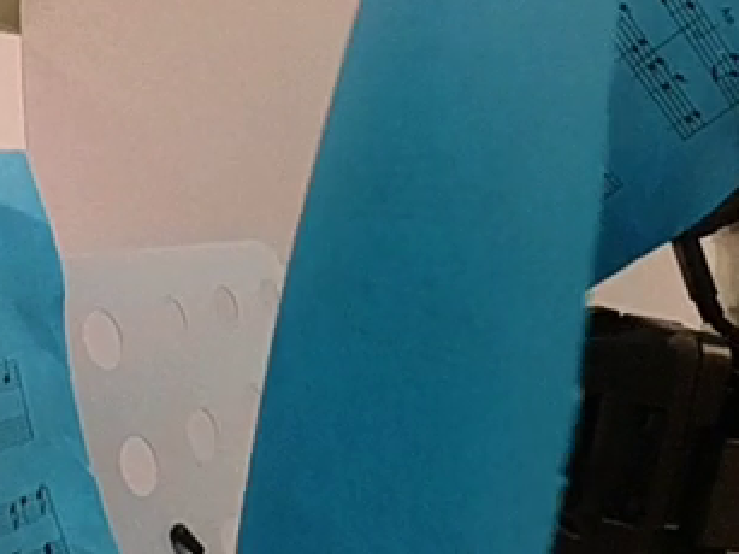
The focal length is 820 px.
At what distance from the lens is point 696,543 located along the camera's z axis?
0.174 m

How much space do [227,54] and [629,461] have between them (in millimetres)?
562

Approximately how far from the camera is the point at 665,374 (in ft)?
0.572

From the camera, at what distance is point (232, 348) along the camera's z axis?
0.337 metres

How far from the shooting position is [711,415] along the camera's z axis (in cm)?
17.6

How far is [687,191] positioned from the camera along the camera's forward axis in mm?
213

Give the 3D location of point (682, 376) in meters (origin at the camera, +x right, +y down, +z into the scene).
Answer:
(0.070, 0.022, 0.173)

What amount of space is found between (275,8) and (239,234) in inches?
7.38

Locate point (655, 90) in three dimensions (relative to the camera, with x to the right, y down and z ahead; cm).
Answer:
(7.4, -4.9, 20.1)

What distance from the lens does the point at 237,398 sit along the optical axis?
330 mm

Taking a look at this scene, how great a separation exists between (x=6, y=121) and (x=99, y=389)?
56.1 centimetres

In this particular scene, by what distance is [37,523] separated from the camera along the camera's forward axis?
208 mm

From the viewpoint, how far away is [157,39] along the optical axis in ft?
2.244

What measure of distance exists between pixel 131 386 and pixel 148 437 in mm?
18

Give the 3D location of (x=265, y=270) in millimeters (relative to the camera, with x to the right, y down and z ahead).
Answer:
(-48, -3, 380)

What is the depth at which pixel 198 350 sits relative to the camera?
313 mm

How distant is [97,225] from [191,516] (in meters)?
0.496
